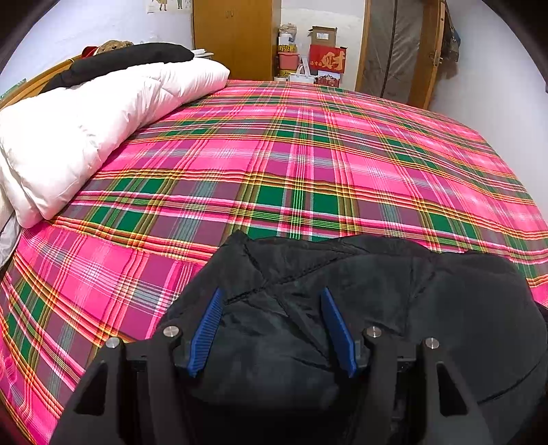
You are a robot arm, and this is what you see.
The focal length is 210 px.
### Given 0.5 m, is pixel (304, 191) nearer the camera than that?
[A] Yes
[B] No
A

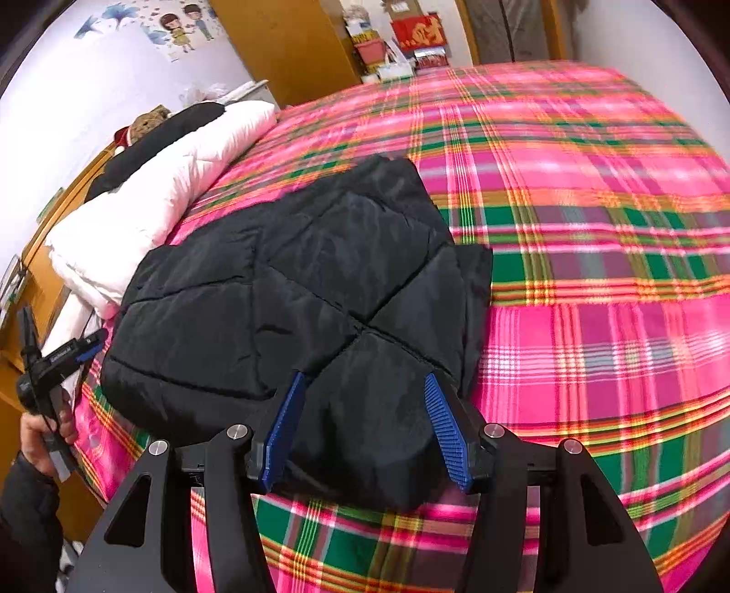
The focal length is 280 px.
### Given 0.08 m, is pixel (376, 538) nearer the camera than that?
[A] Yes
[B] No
B

